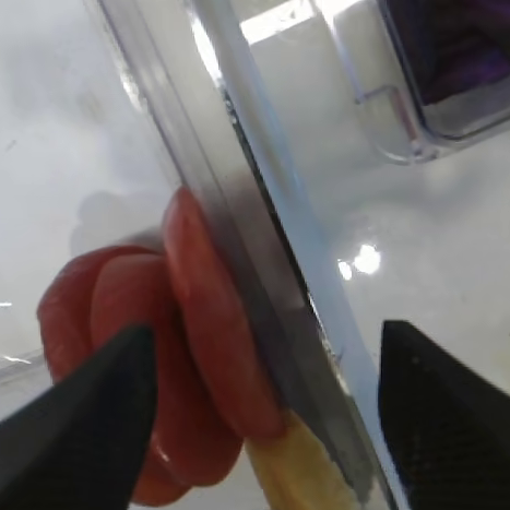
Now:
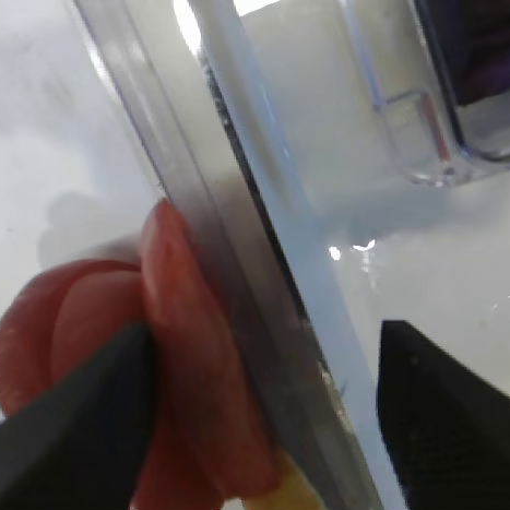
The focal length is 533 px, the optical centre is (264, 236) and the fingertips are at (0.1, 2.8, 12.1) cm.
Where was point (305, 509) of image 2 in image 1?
[308, 452]
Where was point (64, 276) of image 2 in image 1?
[97, 257]
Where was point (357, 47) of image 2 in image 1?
[342, 56]
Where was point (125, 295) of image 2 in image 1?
[151, 268]
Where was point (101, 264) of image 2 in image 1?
[128, 249]
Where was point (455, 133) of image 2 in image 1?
[420, 118]
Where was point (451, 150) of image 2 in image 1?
[418, 134]
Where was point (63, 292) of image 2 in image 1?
[99, 268]
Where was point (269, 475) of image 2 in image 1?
[276, 424]
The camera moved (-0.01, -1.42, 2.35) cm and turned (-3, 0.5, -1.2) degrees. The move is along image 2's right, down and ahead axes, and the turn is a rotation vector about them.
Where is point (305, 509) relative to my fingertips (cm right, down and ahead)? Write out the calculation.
Same point in image 1: (308, 452)
Lens distortion: small
With the camera's turn undone = (308, 452) rotated by (3, -0.5, 1.2) degrees = (298, 421)
Shift in y = 421 - 509 = -88 px
Pixels from centre = 421 - 236 = 185 px
Depth = (focal length * move down - pixels from centre * move ahead) / shift = (533 * (-1.42) - 185 * 2.35) / (-88) = (-756.86 - 434.75) / (-88) = -1191.61 / (-88) = 13.5 cm
Right of the camera = (x - centre x) * depth / focal length = (305 - 264) * 13.5 / 533 = 1.0 cm
Down from the camera = (y - centre y) * depth / focal length = (509 - 236) * 13.5 / 533 = 6.9 cm
Offset = (right, down, depth) - fingertips = (1.0, 6.9, 13.5) - (0.1, 2.8, 12.1) = (0.9, 4.1, 1.4) cm
Would the fingertips close on that exact spot? no
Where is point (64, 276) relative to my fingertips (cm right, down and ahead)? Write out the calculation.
Same point in image 1: (97, 257)
Lens distortion: small
With the camera's turn undone = (97, 257) rotated by (3, -0.5, 1.2) degrees = (92, 226)
Shift in y = 226 - 276 = -50 px
Pixels from centre = 226 - 236 = -10 px
Depth = (focal length * move down - pixels from centre * move ahead) / shift = (533 * (-1.42) - (-10) * 2.35) / (-50) = (-756.86 - (-23.5)) / (-50) = -733.36 / (-50) = 14.7 cm
Right of the camera = (x - centre x) * depth / focal length = (64 - 264) * 14.7 / 533 = -5.5 cm
Down from the camera = (y - centre y) * depth / focal length = (276 - 236) * 14.7 / 533 = 1.1 cm
Offset = (right, down, depth) - fingertips = (-5.5, 1.1, 14.7) - (0.1, 2.8, 12.1) = (-5.6, -1.7, 2.6) cm
Would the fingertips close on that exact spot? no
